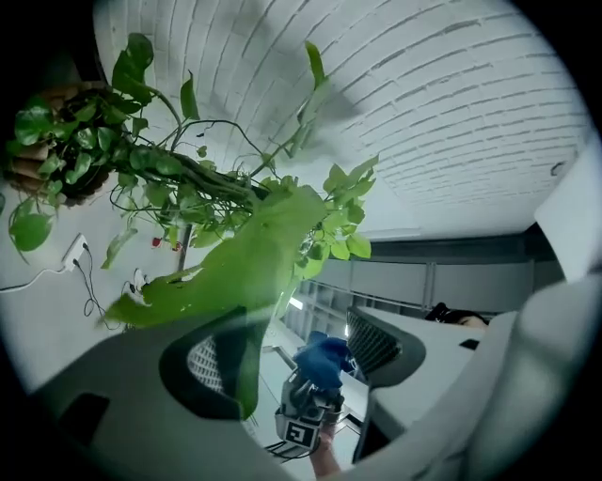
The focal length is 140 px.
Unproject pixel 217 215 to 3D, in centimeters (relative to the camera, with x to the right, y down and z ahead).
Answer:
(-29.6, -8.6, 47.3)

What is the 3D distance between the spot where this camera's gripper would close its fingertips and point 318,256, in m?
0.518

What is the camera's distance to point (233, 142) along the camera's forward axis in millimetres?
651

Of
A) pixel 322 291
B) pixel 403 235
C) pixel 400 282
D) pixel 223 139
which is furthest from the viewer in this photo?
pixel 322 291

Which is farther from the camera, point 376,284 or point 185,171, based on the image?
point 376,284

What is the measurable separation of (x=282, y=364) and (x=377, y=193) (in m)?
3.563

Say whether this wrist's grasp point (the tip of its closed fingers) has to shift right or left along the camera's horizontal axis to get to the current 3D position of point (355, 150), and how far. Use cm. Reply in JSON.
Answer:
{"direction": "right", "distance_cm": 26.8}

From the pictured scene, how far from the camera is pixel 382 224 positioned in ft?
4.989

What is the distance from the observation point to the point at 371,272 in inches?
86.87

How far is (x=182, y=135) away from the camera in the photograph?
57.0cm

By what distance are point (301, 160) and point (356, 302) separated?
2.796 metres

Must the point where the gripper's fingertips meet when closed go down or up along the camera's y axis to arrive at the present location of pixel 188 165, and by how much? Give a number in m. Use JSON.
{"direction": "up", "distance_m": 0.282}

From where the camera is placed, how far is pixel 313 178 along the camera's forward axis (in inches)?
35.55

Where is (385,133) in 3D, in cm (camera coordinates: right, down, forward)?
(36.5, -44.9, 46.8)

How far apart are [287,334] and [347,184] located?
440.2 cm

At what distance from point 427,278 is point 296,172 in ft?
6.729

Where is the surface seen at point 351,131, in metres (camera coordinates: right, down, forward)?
(0.223, -0.464, 0.502)

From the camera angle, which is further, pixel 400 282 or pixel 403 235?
pixel 400 282

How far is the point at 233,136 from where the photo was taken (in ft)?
2.008

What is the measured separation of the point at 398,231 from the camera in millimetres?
1578

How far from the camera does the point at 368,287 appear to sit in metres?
2.175

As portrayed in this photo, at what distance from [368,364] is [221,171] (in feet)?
4.036

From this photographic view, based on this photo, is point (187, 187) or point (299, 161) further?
point (299, 161)

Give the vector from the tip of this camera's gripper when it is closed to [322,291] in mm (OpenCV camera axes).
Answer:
(575, 1284, 3348)

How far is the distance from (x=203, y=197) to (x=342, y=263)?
2.683 meters

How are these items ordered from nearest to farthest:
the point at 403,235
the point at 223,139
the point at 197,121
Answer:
the point at 197,121 → the point at 223,139 → the point at 403,235

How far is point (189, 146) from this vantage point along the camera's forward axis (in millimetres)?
653
